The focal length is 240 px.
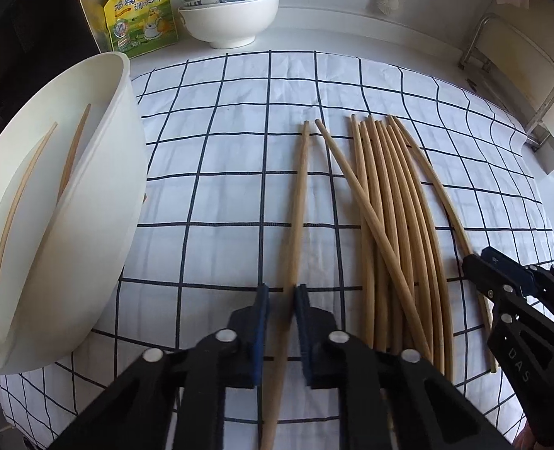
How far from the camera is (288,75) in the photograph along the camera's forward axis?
8.00 inches

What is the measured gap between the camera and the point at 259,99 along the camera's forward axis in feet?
0.634

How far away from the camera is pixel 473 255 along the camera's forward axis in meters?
0.120

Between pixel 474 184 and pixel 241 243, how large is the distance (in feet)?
0.695

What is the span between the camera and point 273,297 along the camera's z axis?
0.126 meters

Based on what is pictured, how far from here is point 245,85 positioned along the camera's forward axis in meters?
0.200

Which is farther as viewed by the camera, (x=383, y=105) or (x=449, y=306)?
(x=383, y=105)

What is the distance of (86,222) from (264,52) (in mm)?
231

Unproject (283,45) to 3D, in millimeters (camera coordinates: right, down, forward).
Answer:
(8, -252, 260)

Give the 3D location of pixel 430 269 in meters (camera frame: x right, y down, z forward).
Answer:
(0.098, 0.028, 0.126)

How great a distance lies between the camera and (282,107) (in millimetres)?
189

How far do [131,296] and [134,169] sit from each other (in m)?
0.078

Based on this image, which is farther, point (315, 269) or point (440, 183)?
point (440, 183)

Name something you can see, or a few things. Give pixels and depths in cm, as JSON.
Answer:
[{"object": "checked cloth", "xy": [211, 174], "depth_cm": 16.0}]

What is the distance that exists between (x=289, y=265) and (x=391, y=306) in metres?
0.065

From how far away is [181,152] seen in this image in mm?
170

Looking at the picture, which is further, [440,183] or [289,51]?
[289,51]

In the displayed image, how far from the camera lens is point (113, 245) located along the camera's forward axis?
10.6 cm
